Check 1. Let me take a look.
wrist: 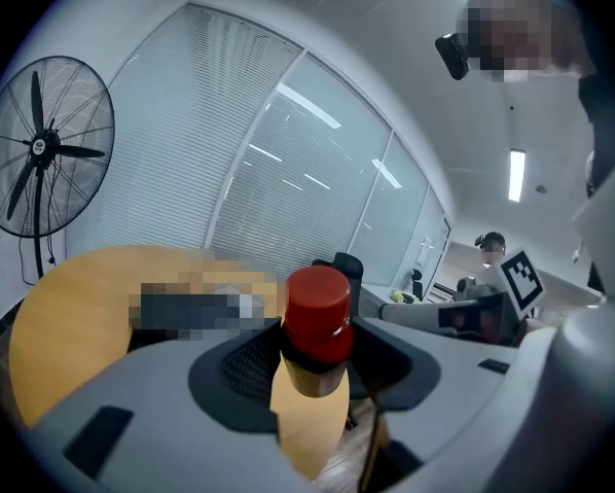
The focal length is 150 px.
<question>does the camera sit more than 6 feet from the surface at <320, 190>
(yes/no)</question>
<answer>no</answer>
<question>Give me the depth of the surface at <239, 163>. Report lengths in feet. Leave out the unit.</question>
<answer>2.7</answer>
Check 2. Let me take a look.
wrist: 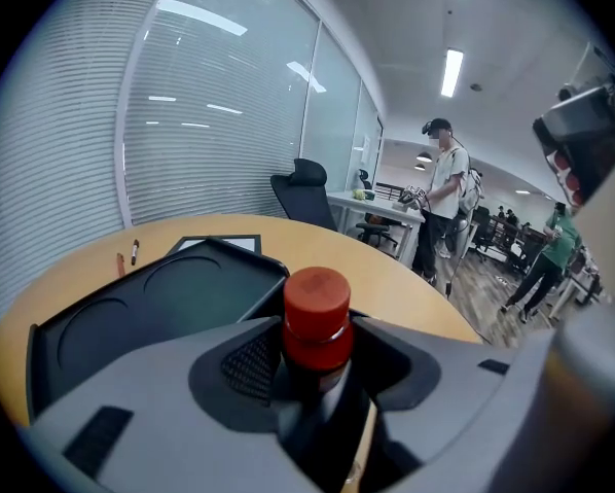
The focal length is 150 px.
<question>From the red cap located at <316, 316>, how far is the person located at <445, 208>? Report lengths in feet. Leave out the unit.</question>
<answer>5.0</answer>
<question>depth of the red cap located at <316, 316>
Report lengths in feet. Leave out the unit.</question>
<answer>0.2</answer>
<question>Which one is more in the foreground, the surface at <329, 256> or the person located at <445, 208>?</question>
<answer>surface at <329, 256></answer>
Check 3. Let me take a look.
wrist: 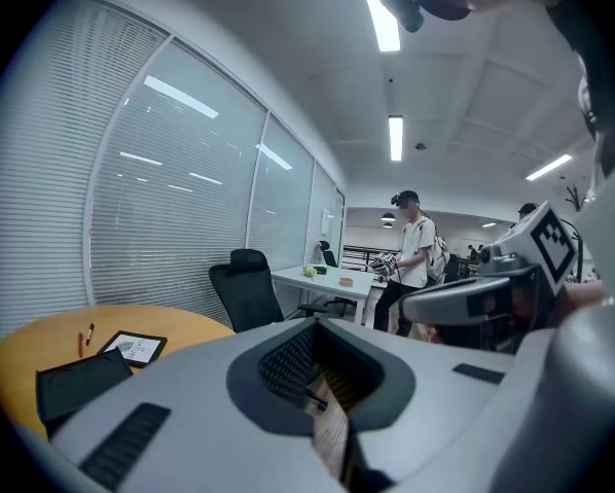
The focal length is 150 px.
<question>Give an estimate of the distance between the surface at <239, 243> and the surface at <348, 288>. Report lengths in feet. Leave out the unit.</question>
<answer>3.3</answer>
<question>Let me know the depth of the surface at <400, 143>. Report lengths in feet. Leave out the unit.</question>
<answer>6.6</answer>
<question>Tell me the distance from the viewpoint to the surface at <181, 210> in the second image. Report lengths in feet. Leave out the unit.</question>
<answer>1.9</answer>
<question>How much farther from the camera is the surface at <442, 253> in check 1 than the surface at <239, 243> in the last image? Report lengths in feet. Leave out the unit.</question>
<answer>5.6</answer>
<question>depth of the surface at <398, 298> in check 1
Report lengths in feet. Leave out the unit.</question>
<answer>4.4</answer>
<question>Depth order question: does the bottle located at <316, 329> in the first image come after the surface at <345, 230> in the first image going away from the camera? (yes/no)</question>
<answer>no</answer>
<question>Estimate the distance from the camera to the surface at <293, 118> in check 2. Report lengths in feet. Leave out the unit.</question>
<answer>3.0</answer>
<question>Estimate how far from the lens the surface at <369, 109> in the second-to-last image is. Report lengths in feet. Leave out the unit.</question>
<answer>6.3</answer>
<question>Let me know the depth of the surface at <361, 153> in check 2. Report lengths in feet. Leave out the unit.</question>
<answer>7.3</answer>
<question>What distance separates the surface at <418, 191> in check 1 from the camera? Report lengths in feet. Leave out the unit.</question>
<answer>5.7</answer>
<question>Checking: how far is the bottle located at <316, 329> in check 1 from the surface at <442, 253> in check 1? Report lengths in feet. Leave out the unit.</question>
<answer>14.0</answer>
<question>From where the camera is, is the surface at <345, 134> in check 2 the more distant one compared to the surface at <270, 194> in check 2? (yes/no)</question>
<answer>yes</answer>
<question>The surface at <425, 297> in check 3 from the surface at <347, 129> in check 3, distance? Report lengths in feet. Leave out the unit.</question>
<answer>11.9</answer>
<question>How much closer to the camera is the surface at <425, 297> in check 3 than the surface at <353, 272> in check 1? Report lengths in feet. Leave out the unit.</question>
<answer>3.5</answer>
